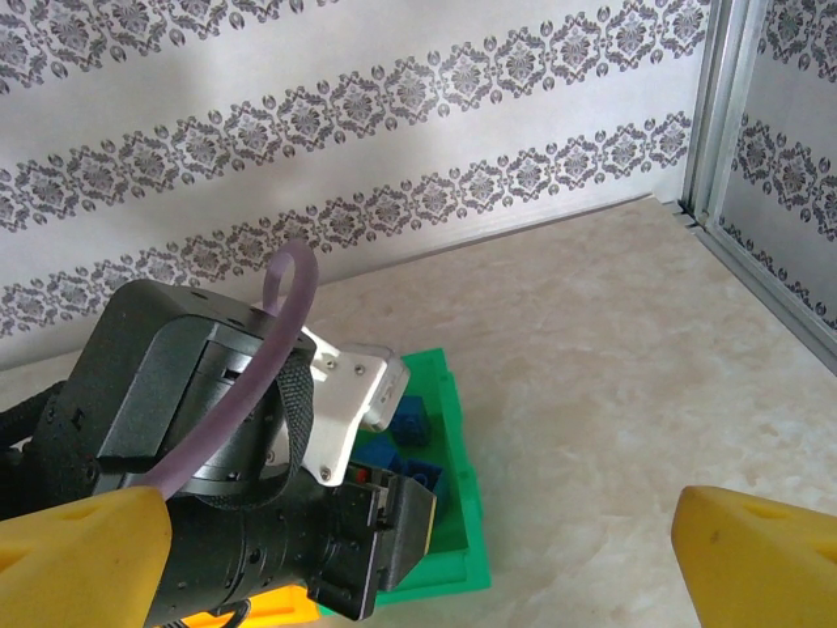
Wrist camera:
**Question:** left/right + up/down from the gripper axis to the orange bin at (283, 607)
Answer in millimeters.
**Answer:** Shift 94 mm left and 262 mm down.

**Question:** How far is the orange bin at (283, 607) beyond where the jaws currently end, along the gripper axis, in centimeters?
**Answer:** About 16.4 cm.

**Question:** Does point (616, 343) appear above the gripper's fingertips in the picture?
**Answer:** Yes.

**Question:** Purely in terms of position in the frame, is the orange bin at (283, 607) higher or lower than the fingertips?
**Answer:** In the frame, the orange bin at (283, 607) appears lower than the fingertips.

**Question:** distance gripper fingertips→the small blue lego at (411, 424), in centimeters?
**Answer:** The gap is 35.2 cm.

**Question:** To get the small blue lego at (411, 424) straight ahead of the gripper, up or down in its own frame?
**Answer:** Shift down.

